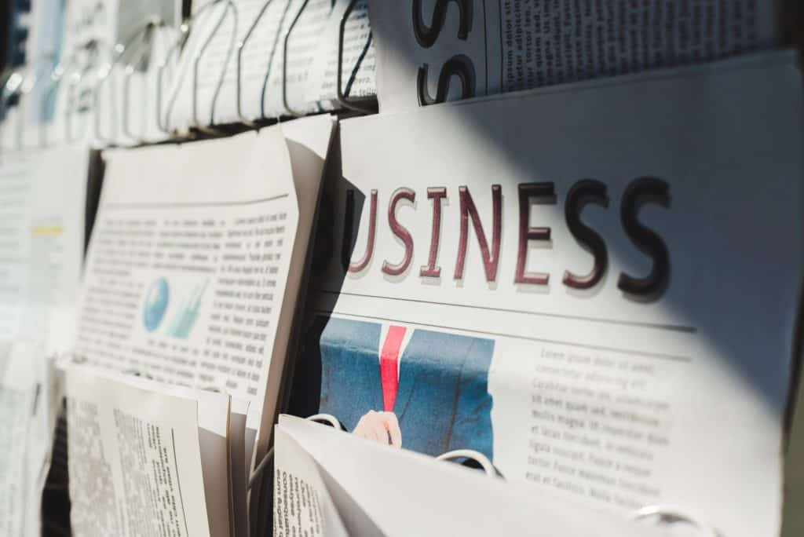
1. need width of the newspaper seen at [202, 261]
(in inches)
about 9.2 in
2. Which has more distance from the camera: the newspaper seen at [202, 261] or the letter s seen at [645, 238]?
the newspaper
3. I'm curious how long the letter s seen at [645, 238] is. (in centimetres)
about 7.6 cm
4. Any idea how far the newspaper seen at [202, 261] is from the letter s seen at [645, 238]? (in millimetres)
about 405 mm
